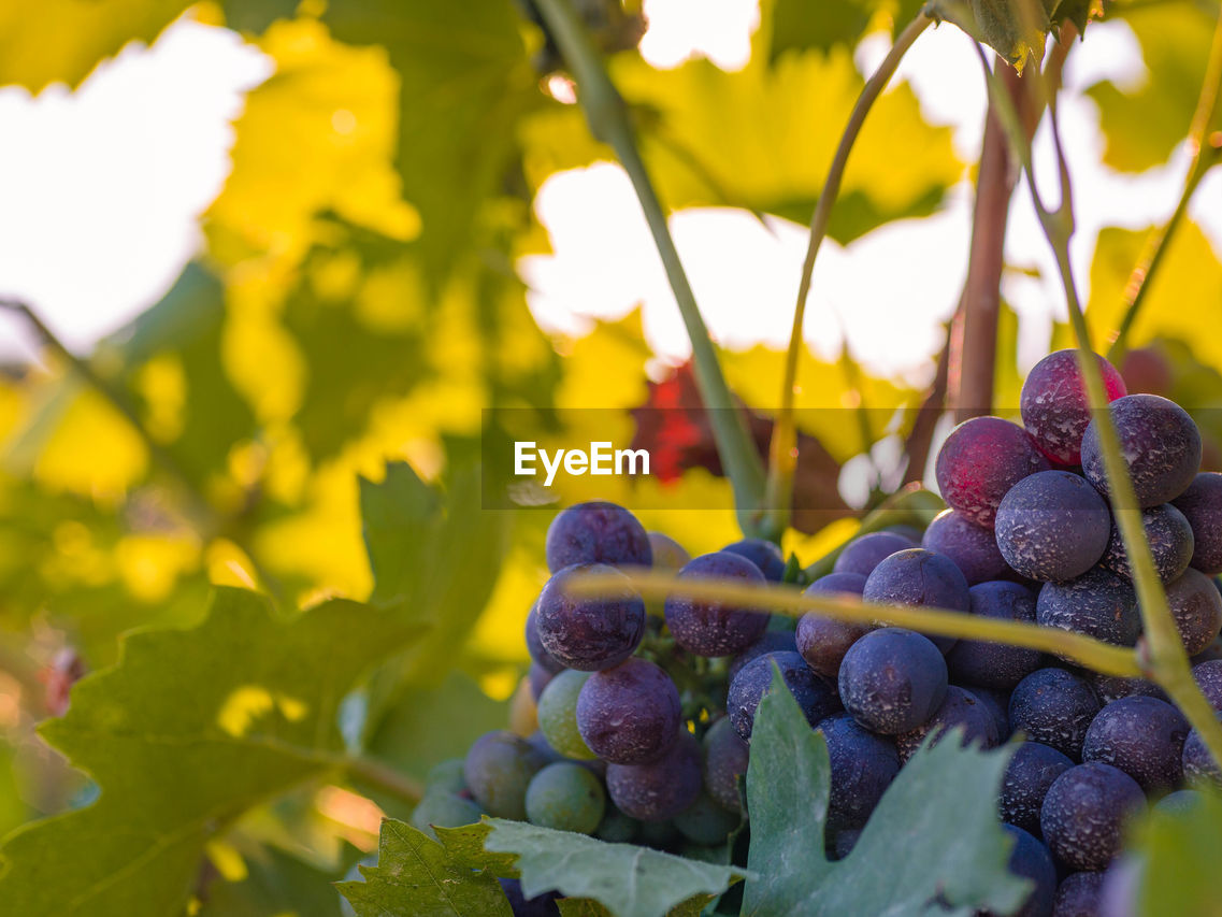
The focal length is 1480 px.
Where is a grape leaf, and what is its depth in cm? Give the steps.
Location: (421, 880)
Edge pixels: (340, 883), (505, 896)
Size in the image = √((505 - 340)² + (896 - 883)²) = 166 px
Real size ≈ 2.5 cm
Depth = focal length × real size / size in the image = 1480 × 2.5 / 166 = 22.3 cm
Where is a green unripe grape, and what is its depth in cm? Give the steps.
Location: (563, 715)
Edge pixels: (560, 672), (568, 756)
Size in the image = √((568 - 560)² + (756 - 672)²) = 84 px
Real size ≈ 1.4 cm
Depth = focal length × real size / size in the image = 1480 × 1.4 / 84 = 24.7 cm
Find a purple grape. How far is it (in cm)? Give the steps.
Location: (1148, 447)
Edge pixels: (1084, 441), (1202, 455)
Size in the image = √((1202 - 1084)² + (455 - 441)²) = 119 px
Real size ≈ 1.7 cm
Depth = focal length × real size / size in the image = 1480 × 1.7 / 119 = 21.1 cm
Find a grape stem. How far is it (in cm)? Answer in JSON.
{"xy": [1123, 499], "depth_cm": 18.3}
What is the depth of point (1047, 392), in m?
0.221
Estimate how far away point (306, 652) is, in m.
0.300
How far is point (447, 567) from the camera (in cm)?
35.3
